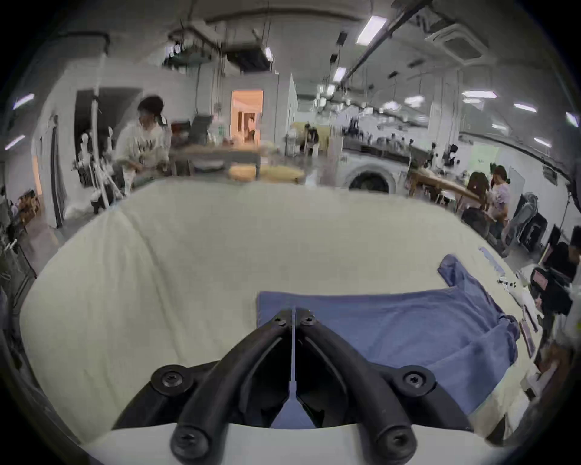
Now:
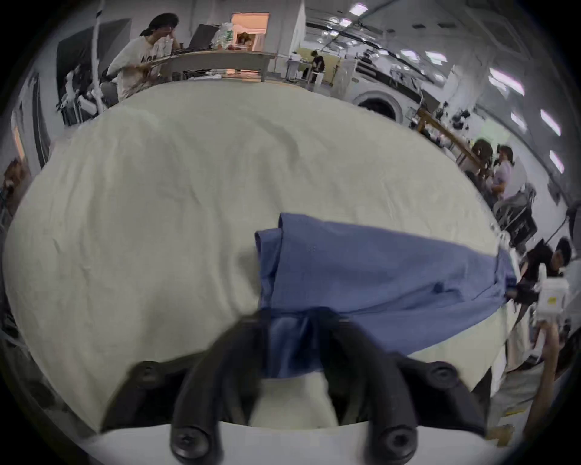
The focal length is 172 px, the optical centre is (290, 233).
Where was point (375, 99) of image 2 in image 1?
[365, 173]
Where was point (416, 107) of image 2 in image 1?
[406, 169]
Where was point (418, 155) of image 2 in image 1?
[412, 245]
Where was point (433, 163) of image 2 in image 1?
[429, 244]
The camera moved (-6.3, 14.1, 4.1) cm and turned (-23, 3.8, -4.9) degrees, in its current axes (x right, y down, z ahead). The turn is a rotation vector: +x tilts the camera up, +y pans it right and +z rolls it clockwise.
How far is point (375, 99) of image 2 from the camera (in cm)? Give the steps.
Same point in image 1: (365, 173)
Lens distortion: too large to triangulate
Depth by eye ≈ 89.1 cm
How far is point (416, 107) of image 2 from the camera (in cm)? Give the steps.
Same point in image 1: (406, 169)
Lens distortion: too large to triangulate
Depth by eye ≈ 83.9 cm
